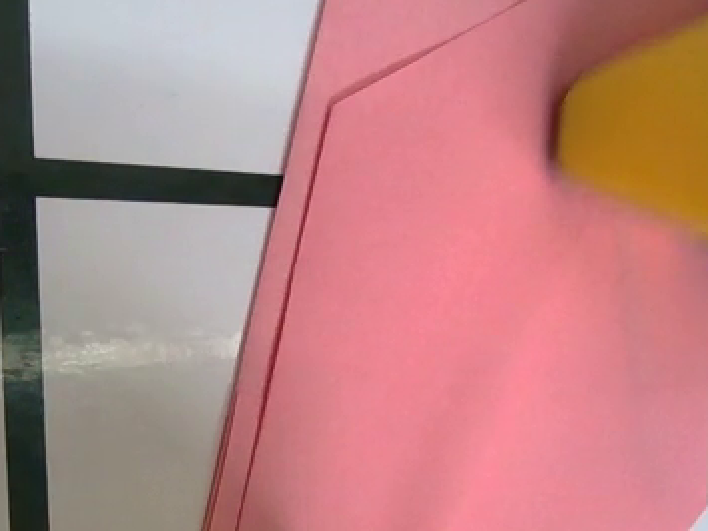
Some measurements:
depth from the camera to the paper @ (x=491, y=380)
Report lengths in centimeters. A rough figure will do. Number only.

12

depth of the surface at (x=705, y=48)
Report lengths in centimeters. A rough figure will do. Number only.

11

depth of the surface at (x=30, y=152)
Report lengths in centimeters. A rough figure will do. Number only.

8

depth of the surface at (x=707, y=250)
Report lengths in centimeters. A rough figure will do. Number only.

15

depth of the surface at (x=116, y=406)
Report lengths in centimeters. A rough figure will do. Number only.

8

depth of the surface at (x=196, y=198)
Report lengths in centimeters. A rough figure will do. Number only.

9

